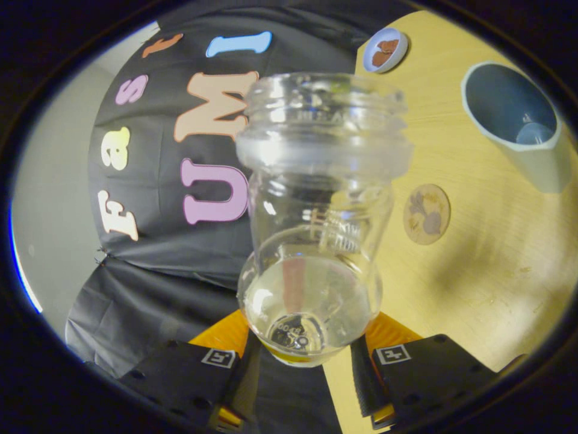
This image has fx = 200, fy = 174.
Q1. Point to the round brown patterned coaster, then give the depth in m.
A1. (x=426, y=213), 0.209 m

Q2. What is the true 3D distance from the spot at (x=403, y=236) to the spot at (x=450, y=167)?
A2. Just about 0.131 m.

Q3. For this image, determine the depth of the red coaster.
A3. I can't see the red coaster here.

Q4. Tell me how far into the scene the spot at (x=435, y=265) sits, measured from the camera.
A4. The spot at (x=435, y=265) sits about 0.176 m away.

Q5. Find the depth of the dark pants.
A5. I can't spot any dark pants.

